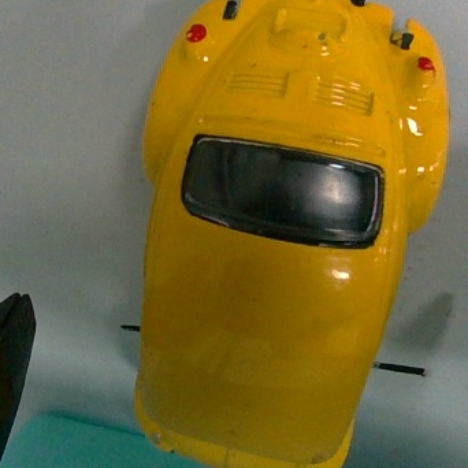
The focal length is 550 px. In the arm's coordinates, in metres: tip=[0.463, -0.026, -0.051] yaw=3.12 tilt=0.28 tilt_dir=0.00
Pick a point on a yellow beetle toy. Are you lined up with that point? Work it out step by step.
Yellow beetle toy: pixel (283, 256)
Spot straight below the gripper: (243, 298)
Gap right in the picture ≈ 0.008 m
Gap up in the picture ≈ 0.023 m
Picture right, in the arm's axes = (cos(yaw), sin(yaw)) = (cos(3.12), sin(3.12)) = (-1.000, 0.022)
Picture up, in the arm's axes = (-sin(yaw), cos(yaw)) = (-0.022, -1.000)
Move = gap right · picture right + gap up · picture up = 0.008 · (-1.000, 0.022) + 0.023 · (-0.022, -1.000) = (-0.009, -0.023) m
New position = tip + move = (0.463, -0.026) + (-0.009, -0.023) = (0.454, -0.049) m
Distance to move = √((-0.009)² + (-0.023)²) = 0.025 m
Lined up (within 0.02 m)? 0.025 ≥ 0.02, so no
